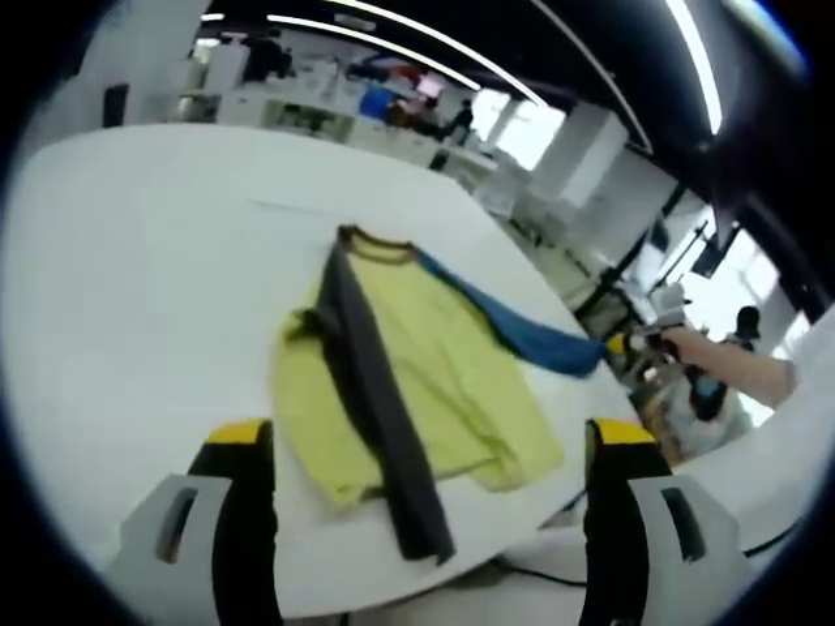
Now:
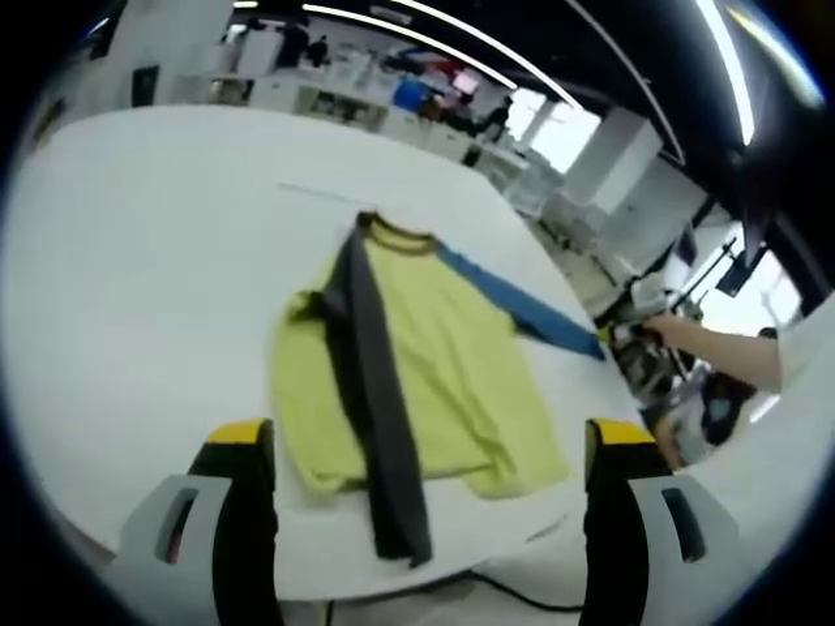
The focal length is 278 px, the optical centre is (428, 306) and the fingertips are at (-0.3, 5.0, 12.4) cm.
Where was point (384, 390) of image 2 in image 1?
[386, 400]
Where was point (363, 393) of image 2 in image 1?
[367, 405]
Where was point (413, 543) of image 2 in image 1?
[436, 542]
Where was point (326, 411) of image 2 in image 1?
[335, 426]
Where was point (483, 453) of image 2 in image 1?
[487, 450]
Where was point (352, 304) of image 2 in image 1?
[345, 319]
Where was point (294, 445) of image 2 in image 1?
[308, 460]
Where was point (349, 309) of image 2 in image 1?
[342, 324]
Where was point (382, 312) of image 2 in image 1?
[375, 324]
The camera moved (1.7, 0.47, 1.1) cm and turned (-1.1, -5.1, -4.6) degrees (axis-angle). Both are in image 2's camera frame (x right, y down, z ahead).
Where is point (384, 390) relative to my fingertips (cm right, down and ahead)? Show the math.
In image 1: (386, 400)
Lens distortion: small
Corrected for the turn = (386, 400) rotated by (1.1, 5.1, 4.6) degrees = (404, 391)
Parallax in x = 404 - 384 = 20 px
Pixels from centre = 404 - 428 = -24 px
Depth = (focal length * move right - pixels from centre * move ahead) / parallax = (278 * 1.7 - (-24) * 1.1) / 20 = (472.6 - (-26.4)) / 20 = 499 / 20 = 24.9 cm
Right of the camera: about -4.2 cm
Down from the camera: about 7.9 cm
From the fingertips = (right, down, depth) - fingertips = (-4.2, 7.9, 24.9) - (-0.3, 5.0, 12.4) = (-3.9, 2.9, 12.5) cm
Between the fingers? no
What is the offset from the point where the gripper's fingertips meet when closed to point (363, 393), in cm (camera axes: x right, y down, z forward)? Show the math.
In image 1: (367, 405)
Lens distortion: small
Corrected for the turn = (367, 405) rotated by (1.1, 5.1, 4.6) degrees = (385, 393)
Parallax in x = 385 - 363 = 22 px
Pixels from centre = 385 - 428 = -43 px
Depth = (focal length * move right - pixels from centre * move ahead) / parallax = (278 * 1.7 - (-43) * 1.1) / 22 = (472.6 - (-47.3)) / 22 = 519.9 / 22 = 23.6 cm
Right of the camera: about -5.9 cm
Down from the camera: about 7.8 cm
From the fingertips = (right, down, depth) - fingertips = (-5.9, 7.8, 23.6) - (-0.3, 5.0, 12.4) = (-5.6, 2.8, 11.2) cm
Between the fingers? no
